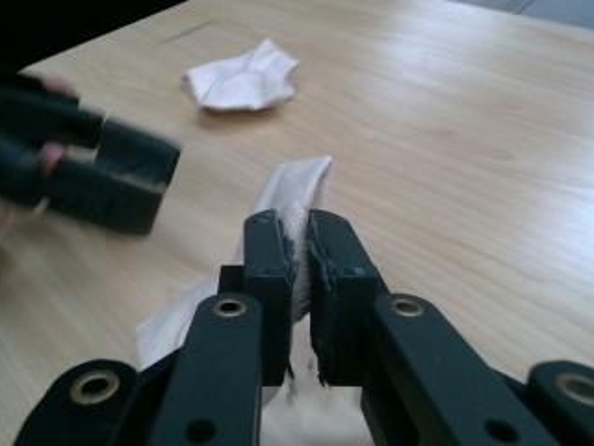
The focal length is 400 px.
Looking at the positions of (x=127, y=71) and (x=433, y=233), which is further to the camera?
(x=127, y=71)

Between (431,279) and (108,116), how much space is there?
27.8cm

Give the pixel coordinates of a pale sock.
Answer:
[296,190]

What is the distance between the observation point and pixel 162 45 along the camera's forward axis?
1.351 feet

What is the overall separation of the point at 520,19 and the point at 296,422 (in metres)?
0.467

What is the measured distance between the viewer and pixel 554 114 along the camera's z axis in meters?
0.324

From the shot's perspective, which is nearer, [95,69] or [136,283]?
[136,283]

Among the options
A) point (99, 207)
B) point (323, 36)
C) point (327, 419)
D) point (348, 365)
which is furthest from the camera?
point (323, 36)

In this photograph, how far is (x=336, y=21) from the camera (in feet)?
1.464

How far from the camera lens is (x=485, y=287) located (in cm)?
21.7

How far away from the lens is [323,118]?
32.0cm

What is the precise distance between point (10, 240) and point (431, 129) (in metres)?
0.298

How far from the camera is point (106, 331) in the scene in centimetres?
19.3

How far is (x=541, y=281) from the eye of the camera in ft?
0.719

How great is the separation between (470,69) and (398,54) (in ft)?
0.217

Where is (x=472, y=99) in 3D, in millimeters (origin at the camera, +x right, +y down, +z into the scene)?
(140, -100, 338)

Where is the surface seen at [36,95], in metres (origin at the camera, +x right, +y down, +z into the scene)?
(-0.127, -0.062, 0.184)

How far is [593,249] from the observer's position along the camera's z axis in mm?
234
